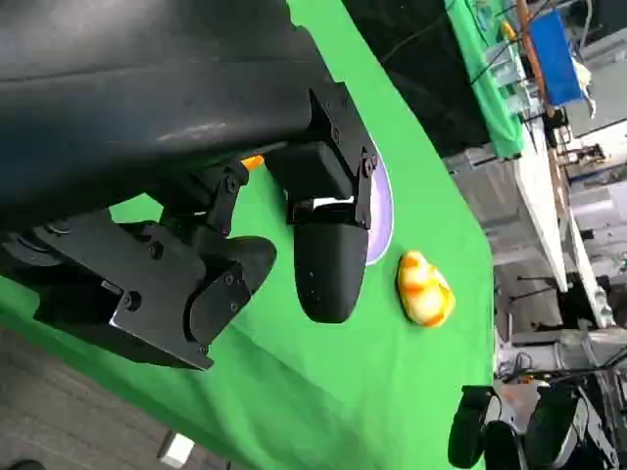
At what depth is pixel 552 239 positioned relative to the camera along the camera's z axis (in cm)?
137.2

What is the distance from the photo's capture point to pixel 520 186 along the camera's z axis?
115.8cm

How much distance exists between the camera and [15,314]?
0.196 m

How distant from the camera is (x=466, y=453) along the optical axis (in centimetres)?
27.1

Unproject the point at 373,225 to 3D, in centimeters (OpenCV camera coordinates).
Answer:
(6.7, -1.3, 47.6)

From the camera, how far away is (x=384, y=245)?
45.9 centimetres

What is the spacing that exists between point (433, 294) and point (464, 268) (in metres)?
0.272

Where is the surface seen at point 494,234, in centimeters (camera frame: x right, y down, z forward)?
(66.3, -0.7, 145.6)

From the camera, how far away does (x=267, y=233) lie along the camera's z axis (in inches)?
13.60

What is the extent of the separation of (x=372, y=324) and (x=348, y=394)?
0.292 feet

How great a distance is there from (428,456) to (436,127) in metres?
0.870

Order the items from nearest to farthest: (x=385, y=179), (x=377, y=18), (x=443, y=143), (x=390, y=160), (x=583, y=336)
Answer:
(x=385, y=179) → (x=390, y=160) → (x=377, y=18) → (x=443, y=143) → (x=583, y=336)

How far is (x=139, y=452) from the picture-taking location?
91.0cm

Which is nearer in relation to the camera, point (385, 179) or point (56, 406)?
point (385, 179)

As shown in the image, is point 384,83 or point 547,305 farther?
point 547,305

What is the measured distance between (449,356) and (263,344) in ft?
1.211

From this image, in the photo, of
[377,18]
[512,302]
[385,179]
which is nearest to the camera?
[385,179]

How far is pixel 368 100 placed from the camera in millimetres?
579

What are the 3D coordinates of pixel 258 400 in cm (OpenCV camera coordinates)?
(-4.6, 12.6, 29.3)

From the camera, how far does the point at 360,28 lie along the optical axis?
94.2cm

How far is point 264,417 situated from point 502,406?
7.22 inches

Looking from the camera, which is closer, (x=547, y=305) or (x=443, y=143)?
(x=443, y=143)

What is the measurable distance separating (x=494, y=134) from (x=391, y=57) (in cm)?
35.1
